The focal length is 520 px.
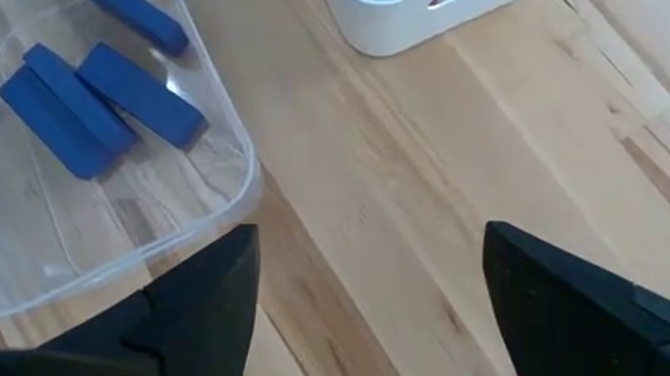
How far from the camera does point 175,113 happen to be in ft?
0.96

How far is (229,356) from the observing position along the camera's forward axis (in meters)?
0.09

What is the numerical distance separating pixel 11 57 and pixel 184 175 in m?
0.14

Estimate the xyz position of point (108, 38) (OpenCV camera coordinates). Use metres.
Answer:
(-0.143, -0.094, 0.317)

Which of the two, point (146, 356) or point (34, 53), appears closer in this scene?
point (146, 356)

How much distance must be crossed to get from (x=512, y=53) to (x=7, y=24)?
1.051 ft

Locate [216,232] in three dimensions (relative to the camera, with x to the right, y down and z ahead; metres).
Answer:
(-0.068, 0.025, 0.297)

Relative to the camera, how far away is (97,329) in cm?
6.5

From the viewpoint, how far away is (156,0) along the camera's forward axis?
0.32 metres

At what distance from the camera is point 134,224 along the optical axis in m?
0.30

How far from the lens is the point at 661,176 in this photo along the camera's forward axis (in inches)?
11.64

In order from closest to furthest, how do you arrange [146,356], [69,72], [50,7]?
[146,356] < [69,72] < [50,7]

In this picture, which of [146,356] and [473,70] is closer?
[146,356]

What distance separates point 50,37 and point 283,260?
0.21m

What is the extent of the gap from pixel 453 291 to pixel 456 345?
0.03 meters

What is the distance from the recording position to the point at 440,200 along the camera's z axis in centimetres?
29.7

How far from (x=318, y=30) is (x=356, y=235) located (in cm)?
12.8

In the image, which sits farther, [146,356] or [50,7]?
[50,7]

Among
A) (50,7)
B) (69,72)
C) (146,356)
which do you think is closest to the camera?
(146,356)

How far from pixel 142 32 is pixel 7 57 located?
0.09 meters

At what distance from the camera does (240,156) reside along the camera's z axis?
11.97 inches

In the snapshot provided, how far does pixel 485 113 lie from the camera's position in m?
0.30

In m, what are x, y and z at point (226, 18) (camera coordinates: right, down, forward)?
(-0.069, -0.107, 0.319)
